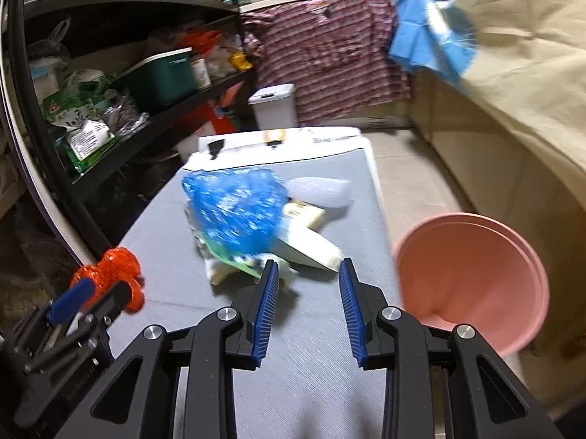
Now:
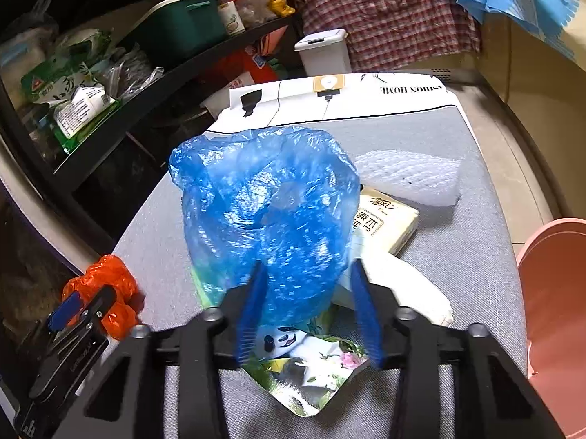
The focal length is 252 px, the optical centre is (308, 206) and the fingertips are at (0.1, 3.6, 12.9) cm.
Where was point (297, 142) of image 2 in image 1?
[255, 176]
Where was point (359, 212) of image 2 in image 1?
[288, 211]
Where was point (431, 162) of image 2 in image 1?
[329, 182]
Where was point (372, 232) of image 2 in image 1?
[294, 219]
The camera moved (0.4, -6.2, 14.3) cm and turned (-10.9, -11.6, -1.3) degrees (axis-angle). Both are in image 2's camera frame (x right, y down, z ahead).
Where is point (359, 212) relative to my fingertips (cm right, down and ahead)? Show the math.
Same point in image 1: (288, 211)
Lens distortion: small
Without the rotation = (288, 211) rotated by (10.9, 11.6, 1.3) degrees = (340, 163)
Disparity in y = 163 − 212 = -49 px
Pixels from centre = 163 − 206 = -43 px
Depth = (focal length × move down − pixels from centre × move ahead) ÷ disparity = (252 × (-6.2) − (-43) × 14.3) ÷ (-49) = (-1562.4 − (-614.9)) ÷ (-49) = -947.5 ÷ (-49) = 19.3 cm
Right of the camera = (x − centre x) × depth ÷ focal length = (359 − 308) × 19.3 ÷ 252 = 3.9 cm
Down from the camera = (y − centre y) × depth ÷ focal length = (212 − 206) × 19.3 ÷ 252 = 0.5 cm
From the fingertips = (right, down, depth) − fingertips = (3.9, 0.5, 19.3) − (0.1, 3.6, 12.9) = (3.8, -3.1, 6.4) cm
Between the fingers? no
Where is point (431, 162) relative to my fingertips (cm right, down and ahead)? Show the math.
Same point in image 1: (329, 182)
Lens distortion: too large to triangulate
Depth by eye ≈ 17.2 cm
Right of the camera ≈ 9.4 cm
Down from the camera ≈ -3.3 cm
From the fingertips = (right, down, depth) − fingertips = (9.4, -3.3, 17.2) − (0.1, 3.6, 12.9) = (9.3, -6.9, 4.3) cm
Between the fingers? no
